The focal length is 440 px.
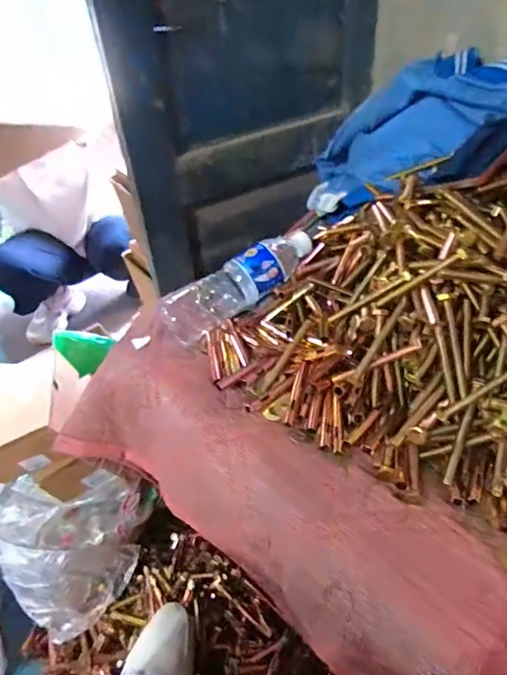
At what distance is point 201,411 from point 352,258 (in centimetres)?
27.6

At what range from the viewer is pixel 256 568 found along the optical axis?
421 mm

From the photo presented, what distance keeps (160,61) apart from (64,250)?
2.263 ft

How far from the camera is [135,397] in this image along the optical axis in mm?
542

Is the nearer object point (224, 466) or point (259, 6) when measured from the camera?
point (224, 466)

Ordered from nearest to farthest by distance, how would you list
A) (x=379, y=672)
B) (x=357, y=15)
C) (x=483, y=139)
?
1. (x=379, y=672)
2. (x=483, y=139)
3. (x=357, y=15)

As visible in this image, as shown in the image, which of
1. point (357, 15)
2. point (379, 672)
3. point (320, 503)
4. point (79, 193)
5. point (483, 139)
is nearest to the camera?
point (379, 672)

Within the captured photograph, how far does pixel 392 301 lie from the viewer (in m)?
0.474

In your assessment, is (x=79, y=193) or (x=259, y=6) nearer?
(x=259, y=6)

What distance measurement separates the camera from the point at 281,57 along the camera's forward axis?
72.7cm

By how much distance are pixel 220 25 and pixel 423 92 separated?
31.4 centimetres

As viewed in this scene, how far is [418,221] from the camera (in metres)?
0.504

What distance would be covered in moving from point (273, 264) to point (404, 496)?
1.031 feet

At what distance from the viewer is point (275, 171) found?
2.670ft

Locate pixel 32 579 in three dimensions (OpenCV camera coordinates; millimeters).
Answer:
(-343, 377, 681)

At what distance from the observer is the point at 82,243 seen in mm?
1182

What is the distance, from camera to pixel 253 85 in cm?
72.7

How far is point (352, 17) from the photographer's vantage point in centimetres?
73.5

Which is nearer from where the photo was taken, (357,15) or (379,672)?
(379,672)

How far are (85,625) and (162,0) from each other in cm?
93.2

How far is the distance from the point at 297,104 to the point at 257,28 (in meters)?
0.144

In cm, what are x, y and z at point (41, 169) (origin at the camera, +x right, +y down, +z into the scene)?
(-49.9, -39.7, 103.2)

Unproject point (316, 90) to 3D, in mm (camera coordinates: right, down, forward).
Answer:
(114, -445, 788)
